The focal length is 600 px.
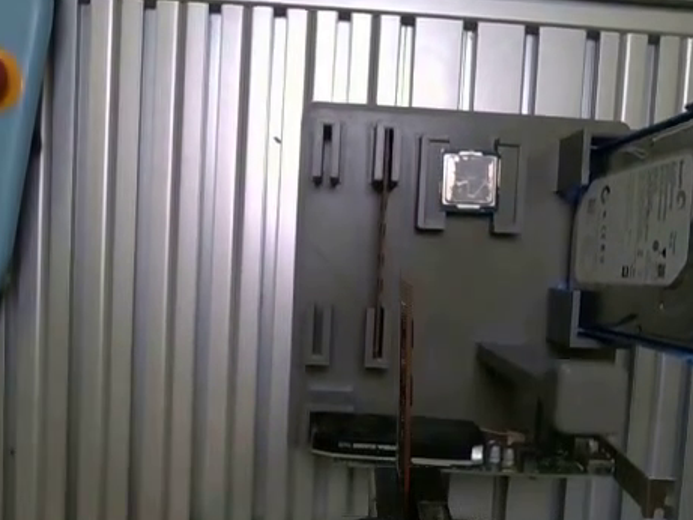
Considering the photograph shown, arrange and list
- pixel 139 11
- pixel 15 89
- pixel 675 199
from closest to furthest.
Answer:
pixel 675 199
pixel 15 89
pixel 139 11

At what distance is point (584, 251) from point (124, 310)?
282mm

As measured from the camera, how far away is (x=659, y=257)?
0.27 m

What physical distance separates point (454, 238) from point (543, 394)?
14.1cm

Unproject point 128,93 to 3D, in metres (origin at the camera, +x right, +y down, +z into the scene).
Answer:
(-0.134, -0.101, 0.373)

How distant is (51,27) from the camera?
0.35m

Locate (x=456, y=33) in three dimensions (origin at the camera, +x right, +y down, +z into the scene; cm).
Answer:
(6.8, -14.0, 37.9)

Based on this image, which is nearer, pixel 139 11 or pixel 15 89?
pixel 15 89

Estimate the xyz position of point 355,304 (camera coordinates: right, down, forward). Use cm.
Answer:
(0.6, 2.8, 36.8)

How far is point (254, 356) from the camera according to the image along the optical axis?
1.219 feet

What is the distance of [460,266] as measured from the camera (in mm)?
369

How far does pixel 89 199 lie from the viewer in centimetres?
37.0

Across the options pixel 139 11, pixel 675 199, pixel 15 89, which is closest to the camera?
pixel 675 199

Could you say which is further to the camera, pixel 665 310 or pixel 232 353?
pixel 232 353

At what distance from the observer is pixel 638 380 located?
379 millimetres

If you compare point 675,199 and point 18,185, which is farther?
point 18,185

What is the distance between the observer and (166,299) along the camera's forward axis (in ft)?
1.22

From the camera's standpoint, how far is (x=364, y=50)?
378 millimetres

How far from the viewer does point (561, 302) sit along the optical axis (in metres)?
0.35

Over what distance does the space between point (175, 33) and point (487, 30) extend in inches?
7.61

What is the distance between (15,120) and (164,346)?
0.503 ft

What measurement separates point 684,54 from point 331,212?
9.77 inches

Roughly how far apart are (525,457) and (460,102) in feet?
0.71
